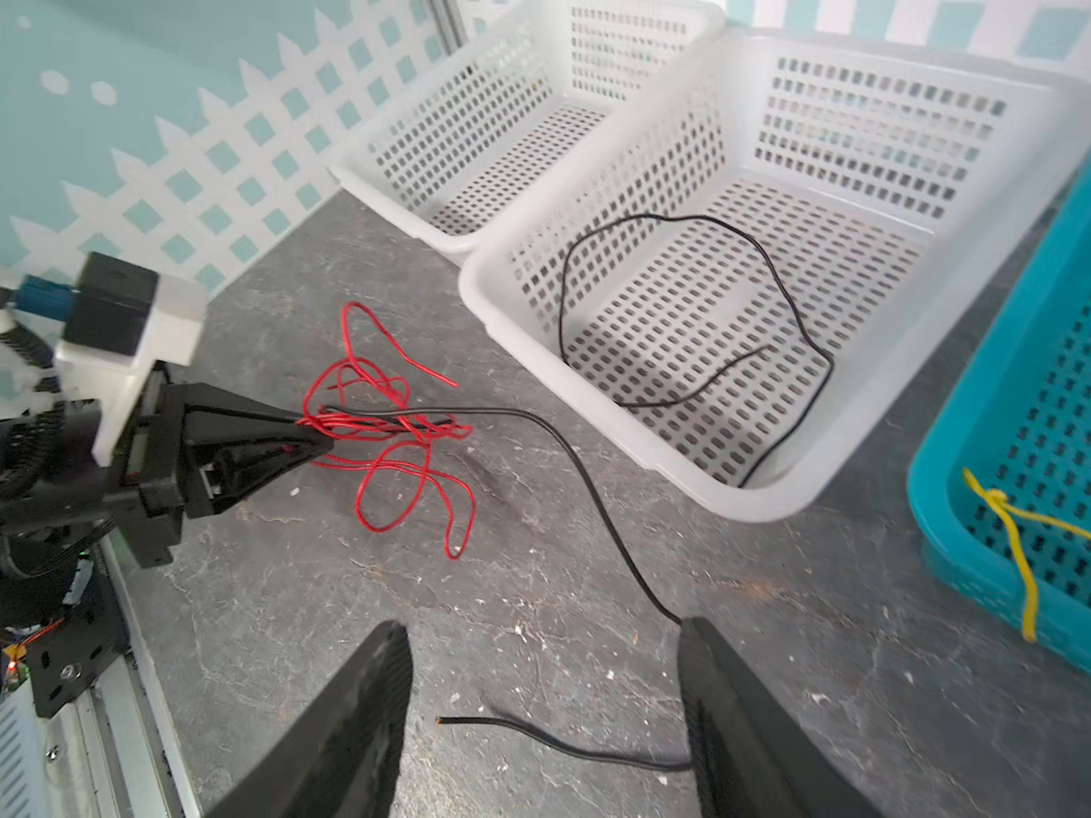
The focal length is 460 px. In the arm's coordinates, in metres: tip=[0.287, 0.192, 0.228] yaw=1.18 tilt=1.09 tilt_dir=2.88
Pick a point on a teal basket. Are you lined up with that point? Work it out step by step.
Teal basket: pixel (1070, 418)
Where the gripper would land if it went straight down: (632, 710)
Gap right in the picture ≈ 0.285 m
Gap up in the picture ≈ 0.141 m
Picture right, in the arm's axes = (cos(yaw), sin(yaw)) = (cos(1.18), sin(1.18)) = (0.381, 0.925)
Picture up, in the arm's axes = (-sin(yaw), cos(yaw)) = (-0.925, 0.381)
Move = gap right × picture right + gap up × picture up = 0.285 × (0.381, 0.925) + 0.141 × (-0.925, 0.381) = (-0.022, 0.317) m
New position = tip + move = (0.287, 0.192) + (-0.022, 0.317) = (0.265, 0.509) m
Length of the move = √((-0.022)² + 0.317²) = 0.318 m
Lined up (within 0.02 m)? 0.318 ≥ 0.02, so no
